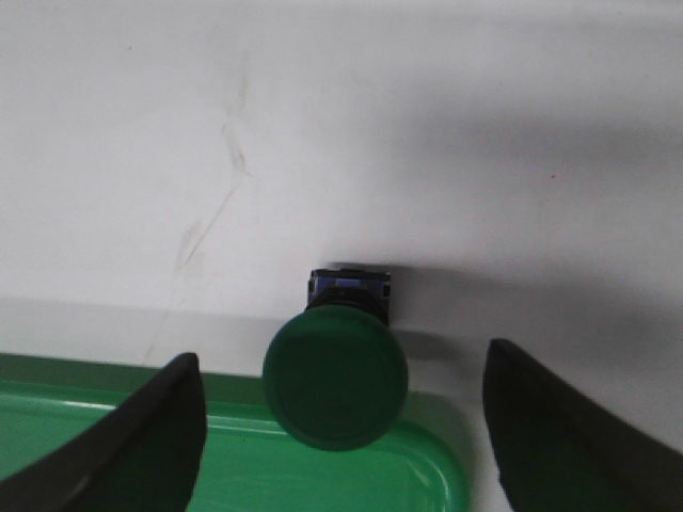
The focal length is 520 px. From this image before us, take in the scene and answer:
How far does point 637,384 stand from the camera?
20.8cm

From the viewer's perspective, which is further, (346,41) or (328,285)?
(346,41)

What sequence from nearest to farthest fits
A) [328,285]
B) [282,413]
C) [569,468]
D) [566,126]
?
[569,468]
[282,413]
[328,285]
[566,126]

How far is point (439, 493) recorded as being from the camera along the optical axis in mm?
193

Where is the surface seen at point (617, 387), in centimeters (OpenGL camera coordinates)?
(11.0, -5.7, -20.8)

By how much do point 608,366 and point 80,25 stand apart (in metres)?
0.248

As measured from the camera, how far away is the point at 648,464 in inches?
2.71

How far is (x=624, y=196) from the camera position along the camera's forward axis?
200 mm

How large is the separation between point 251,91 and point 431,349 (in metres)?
0.125

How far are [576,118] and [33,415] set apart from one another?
25.1 cm

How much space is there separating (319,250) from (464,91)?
83 millimetres

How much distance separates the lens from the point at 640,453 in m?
0.071

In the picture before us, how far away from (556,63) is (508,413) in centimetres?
14.7

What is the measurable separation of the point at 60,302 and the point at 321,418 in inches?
5.47

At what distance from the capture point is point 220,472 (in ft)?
0.737

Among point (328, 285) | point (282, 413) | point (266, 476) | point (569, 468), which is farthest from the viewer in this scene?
point (266, 476)

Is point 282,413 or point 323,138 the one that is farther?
point 323,138

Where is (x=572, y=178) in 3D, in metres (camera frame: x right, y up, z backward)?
(0.089, 0.025, -0.201)

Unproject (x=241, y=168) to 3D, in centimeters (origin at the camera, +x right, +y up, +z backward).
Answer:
(-3.9, 3.0, -21.1)

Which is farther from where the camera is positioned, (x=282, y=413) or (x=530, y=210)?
(x=530, y=210)

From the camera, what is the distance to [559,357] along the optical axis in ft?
0.683

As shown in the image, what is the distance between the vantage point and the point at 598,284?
205 millimetres

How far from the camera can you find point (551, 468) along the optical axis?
0.085 m
